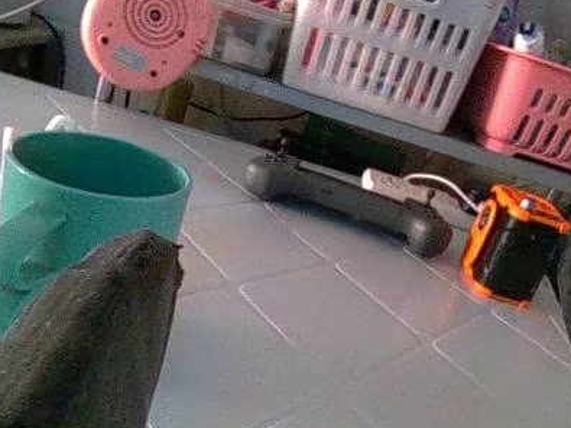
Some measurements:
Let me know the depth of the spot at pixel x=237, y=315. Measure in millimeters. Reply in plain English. The distance from the camera to the spot at pixel x=237, y=315 is 375 mm.
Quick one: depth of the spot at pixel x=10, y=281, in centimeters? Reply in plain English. In camera coordinates, the spot at pixel x=10, y=281 has a depth of 22.5 cm.
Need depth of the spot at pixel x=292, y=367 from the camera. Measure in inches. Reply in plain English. Along the camera's viewing axis, the spot at pixel x=292, y=367 is 13.5 in out.
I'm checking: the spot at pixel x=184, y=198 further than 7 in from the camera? yes
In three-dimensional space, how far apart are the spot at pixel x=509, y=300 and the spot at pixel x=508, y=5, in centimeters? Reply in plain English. The Euclidean distance from the spot at pixel x=509, y=300 to the spot at pixel x=508, y=5 measures 42.5 cm.
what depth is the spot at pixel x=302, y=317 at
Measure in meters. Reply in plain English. The spot at pixel x=302, y=317 appears at a camera distance of 0.400 m.
